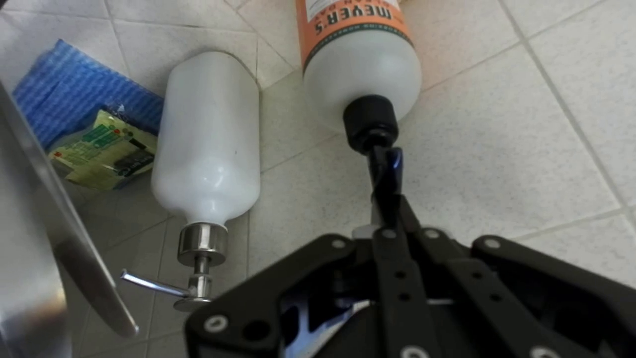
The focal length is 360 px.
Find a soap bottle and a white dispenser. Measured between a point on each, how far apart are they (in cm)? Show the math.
Soap bottle: at (360, 62), depth ≈ 18.5 cm
White dispenser: at (206, 172), depth ≈ 24.3 cm
Gap in the image plane ≈ 11.1 cm
Depth gap = 24.3 − 18.5 = 5.8 cm
Total distance = √(gap in the image plane² + depth gap²) = √(11.1² + 5.8²) = 12.5 cm
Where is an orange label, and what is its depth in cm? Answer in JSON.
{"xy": [330, 18], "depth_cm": 19.9}
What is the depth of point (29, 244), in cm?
10.7
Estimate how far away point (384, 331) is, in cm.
7.5
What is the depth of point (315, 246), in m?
0.118
